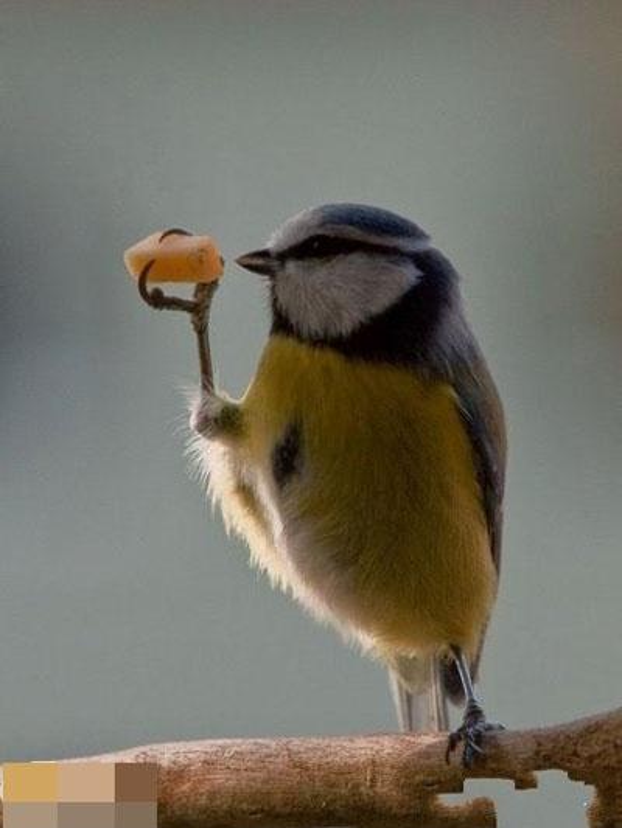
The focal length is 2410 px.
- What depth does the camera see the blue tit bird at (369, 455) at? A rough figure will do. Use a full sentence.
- The camera is separated from the blue tit bird at (369, 455) by 14 inches.
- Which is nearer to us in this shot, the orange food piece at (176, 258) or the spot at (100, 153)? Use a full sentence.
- Between the spot at (100, 153) and the orange food piece at (176, 258), the nearer to the camera turns out to be the orange food piece at (176, 258).
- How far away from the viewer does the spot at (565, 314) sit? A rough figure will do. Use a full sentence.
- The spot at (565, 314) sits 17 inches from the camera.
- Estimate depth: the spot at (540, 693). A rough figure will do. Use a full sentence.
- Relative to the camera, the spot at (540, 693) sits at a depth of 16 inches.
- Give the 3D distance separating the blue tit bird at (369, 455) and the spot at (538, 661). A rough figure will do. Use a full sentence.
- A straight line from the blue tit bird at (369, 455) to the spot at (538, 661) would be 3 inches long.
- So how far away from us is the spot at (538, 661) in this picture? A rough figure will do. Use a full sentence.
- The distance between the lens and the spot at (538, 661) is 16 inches.
